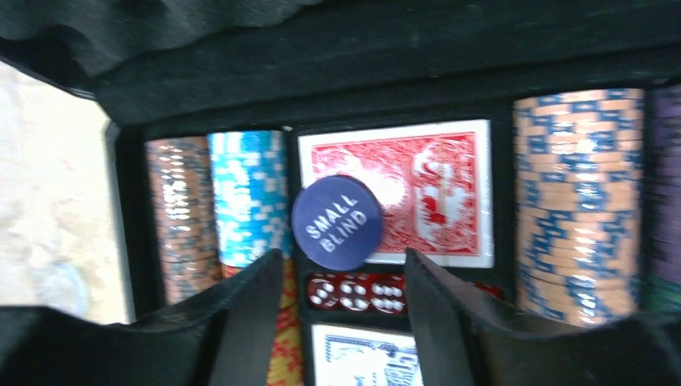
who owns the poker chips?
can't tell from the photo

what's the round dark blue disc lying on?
It's lying partly on the red-backed card deck.

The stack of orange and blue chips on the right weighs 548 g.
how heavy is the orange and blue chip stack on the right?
The orange and blue chip stack weighs 548 g.

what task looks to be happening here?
Looks like the gripper is picking or placing the small blind button in a poker set case.

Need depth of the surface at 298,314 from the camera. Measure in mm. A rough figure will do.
~191 mm

